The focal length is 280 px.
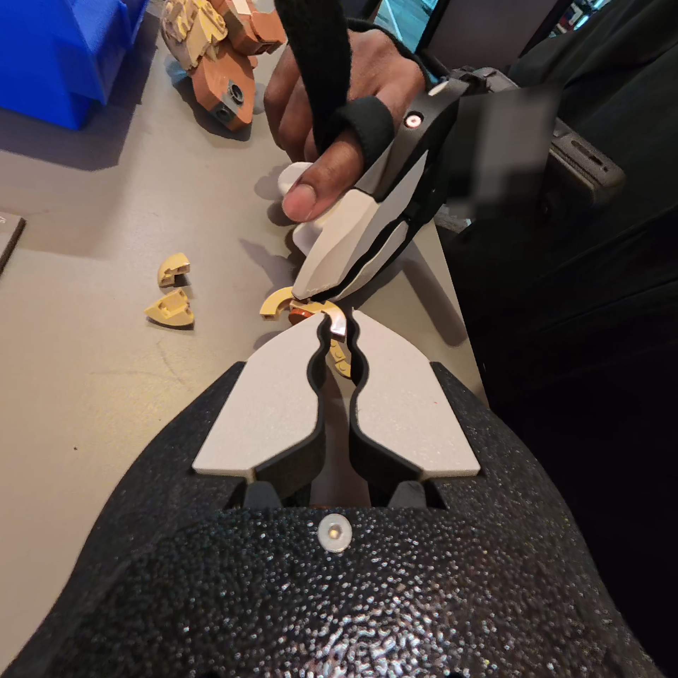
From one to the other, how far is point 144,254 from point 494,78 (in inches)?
8.79

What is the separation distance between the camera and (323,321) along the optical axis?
4.61 inches

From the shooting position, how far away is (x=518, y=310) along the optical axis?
8.61 inches

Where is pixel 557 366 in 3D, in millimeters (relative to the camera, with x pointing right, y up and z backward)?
(146, -19, -191)

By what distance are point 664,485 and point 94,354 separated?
11.41 inches

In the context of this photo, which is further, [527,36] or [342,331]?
[527,36]

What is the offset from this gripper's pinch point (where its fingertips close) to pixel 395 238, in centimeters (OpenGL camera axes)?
(3.6, 5.1, -3.2)

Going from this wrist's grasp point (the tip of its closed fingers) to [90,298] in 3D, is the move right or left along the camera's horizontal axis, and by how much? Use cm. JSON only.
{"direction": "left", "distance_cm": 12.1}

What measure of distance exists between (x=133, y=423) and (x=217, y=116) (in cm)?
22.5

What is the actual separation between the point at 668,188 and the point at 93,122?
1.122ft

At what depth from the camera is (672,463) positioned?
5.70 inches

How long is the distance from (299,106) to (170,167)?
3.95 inches

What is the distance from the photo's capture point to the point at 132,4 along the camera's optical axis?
0.595 ft

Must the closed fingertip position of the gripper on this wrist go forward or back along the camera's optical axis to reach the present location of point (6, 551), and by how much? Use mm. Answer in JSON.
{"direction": "back", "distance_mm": 46}

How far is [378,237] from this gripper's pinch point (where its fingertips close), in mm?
58

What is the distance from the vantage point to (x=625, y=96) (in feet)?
0.61

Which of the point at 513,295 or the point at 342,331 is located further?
the point at 513,295

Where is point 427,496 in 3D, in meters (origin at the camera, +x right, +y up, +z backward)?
(0.019, -0.034, -0.061)

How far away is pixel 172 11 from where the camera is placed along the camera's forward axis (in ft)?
0.62

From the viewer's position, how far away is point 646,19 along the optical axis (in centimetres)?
18.7

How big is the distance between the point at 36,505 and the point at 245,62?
1.008ft

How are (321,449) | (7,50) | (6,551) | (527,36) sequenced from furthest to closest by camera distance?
(527,36) > (7,50) > (6,551) > (321,449)

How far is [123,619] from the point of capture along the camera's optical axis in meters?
0.04

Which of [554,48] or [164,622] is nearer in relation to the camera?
[164,622]

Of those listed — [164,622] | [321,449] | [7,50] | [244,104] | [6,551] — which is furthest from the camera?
[244,104]

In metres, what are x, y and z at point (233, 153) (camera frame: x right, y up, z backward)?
(-0.082, 0.145, -0.223)

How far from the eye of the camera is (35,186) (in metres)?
0.15
